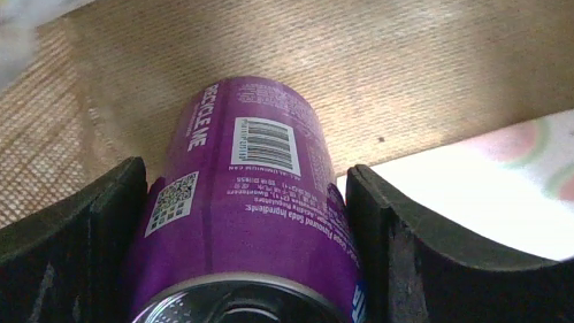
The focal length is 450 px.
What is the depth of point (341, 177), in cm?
21.5
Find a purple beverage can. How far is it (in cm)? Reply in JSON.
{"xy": [245, 290], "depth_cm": 9.1}
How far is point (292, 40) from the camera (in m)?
0.184
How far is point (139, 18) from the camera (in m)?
0.183
